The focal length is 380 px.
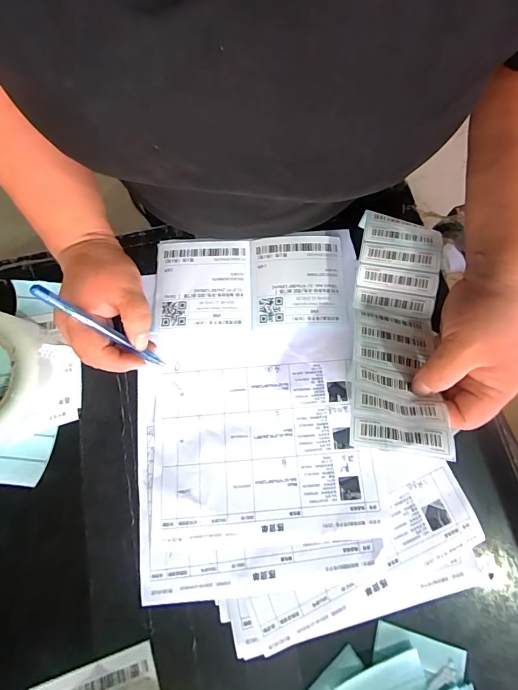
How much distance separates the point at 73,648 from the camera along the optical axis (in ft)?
1.216

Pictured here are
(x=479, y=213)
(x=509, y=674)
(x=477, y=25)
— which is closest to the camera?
(x=477, y=25)

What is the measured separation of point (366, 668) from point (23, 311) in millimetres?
445

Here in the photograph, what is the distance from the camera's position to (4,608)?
371 millimetres

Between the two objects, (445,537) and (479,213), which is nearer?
(479,213)

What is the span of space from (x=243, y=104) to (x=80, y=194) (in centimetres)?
20.8

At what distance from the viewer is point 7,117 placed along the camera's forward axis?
0.277 metres

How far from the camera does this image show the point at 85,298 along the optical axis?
31.0 centimetres

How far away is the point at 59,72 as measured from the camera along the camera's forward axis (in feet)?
0.527

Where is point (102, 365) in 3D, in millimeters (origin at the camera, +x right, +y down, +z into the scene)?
(-128, 11, 324)

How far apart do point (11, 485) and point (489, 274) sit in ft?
1.466

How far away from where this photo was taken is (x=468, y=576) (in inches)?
14.25

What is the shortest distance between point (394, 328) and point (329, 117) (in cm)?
21.2

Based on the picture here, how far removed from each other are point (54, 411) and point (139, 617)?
0.191m

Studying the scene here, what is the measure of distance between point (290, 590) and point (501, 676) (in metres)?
0.176

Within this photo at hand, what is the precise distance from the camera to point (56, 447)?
0.390 meters

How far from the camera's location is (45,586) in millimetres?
372

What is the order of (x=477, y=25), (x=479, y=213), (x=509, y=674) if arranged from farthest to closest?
1. (x=509, y=674)
2. (x=479, y=213)
3. (x=477, y=25)

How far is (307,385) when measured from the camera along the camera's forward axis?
1.268 ft

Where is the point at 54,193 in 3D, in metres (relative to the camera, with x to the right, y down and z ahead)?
(-0.171, -0.130, 0.305)

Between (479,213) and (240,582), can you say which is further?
(240,582)

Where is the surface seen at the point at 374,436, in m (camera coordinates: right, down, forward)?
(0.082, 0.060, 0.283)

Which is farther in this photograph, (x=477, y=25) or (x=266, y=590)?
(x=266, y=590)
